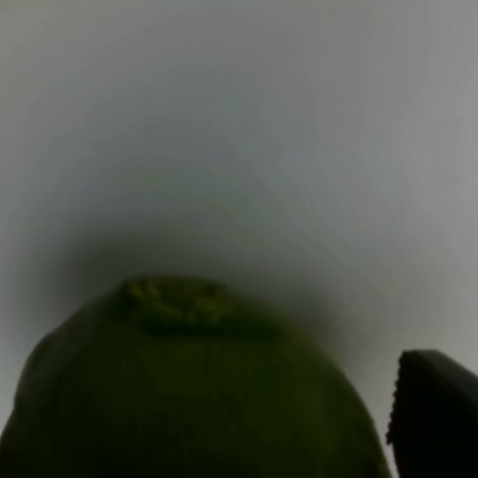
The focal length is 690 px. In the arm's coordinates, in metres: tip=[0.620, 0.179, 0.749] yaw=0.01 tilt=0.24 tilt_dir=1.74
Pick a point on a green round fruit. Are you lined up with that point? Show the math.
Green round fruit: at (183, 388)
Going straight down, the gripper lands at: (179, 378)
Offset right in the image ≈ 0.001 m
Offset up in the image ≈ 0.008 m
Image right, in the arm's axes = (cos(yaw), sin(yaw)) = (cos(0.01), sin(0.01)) = (1.000, 0.010)
Image up, in the arm's axes = (-sin(yaw), cos(yaw)) = (-0.010, 1.000)
Move = offset right · image right + offset up · image up = 0.001 · (1.000, 0.010) + 0.008 · (-0.010, 1.000) = (0.001, 0.008) m
New position = tip + move = (0.620, 0.179) + (0.001, 0.008) = (0.621, 0.187) m
Length of the move = √(0.001² + 0.008²) = 0.008 m
Lined up (within 0.02 m)? 0.008 < 0.02, so yes
